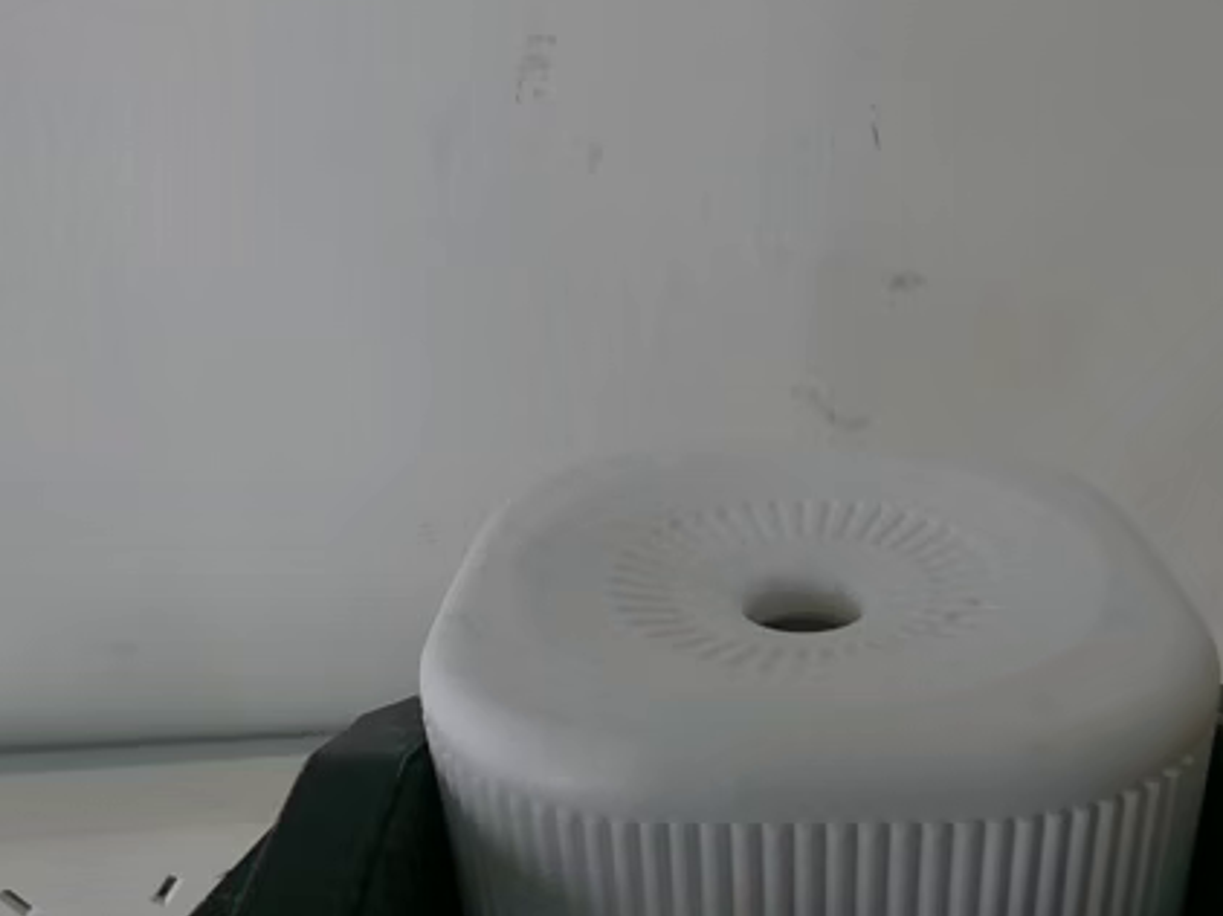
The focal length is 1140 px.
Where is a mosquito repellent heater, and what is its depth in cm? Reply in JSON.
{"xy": [821, 749], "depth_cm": 6.7}
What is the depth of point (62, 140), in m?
0.168
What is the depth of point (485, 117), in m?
0.177
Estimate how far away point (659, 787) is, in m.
0.067
